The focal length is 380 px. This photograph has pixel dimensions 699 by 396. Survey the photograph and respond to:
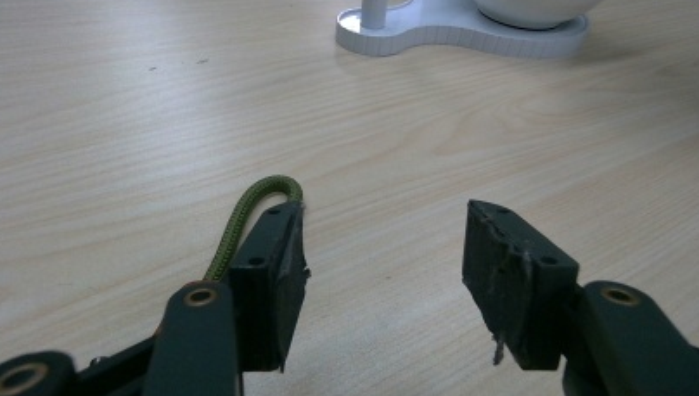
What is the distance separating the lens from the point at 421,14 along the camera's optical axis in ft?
1.061

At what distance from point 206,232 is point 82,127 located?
0.360 feet

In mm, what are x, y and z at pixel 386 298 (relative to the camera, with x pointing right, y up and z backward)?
(15, -40, -150)

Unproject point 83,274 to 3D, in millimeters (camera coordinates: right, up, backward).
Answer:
(-104, -30, -147)

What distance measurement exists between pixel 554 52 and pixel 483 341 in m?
0.280

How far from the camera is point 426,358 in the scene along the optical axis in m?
0.134

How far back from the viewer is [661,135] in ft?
0.816

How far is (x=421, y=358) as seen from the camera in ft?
0.438

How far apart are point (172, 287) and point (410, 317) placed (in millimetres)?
93

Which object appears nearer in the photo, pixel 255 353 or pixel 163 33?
pixel 255 353

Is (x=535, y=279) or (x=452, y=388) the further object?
(x=452, y=388)

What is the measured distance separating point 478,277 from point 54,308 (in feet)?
0.484

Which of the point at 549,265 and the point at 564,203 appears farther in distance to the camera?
the point at 564,203

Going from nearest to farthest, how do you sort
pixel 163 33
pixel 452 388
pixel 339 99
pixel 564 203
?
pixel 452 388 → pixel 564 203 → pixel 339 99 → pixel 163 33

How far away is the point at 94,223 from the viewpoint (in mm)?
164

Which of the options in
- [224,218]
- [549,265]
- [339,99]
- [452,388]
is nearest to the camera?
[549,265]

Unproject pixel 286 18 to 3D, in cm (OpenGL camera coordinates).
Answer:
(-5.5, 15.8, -33.2)

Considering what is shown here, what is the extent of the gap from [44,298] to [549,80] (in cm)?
33.4

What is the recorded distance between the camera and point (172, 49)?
0.278m

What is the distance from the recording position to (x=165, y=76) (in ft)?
0.825

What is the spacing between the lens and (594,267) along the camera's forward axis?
0.168 m

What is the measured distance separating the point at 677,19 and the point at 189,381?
22.42 inches

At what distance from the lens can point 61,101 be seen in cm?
22.4
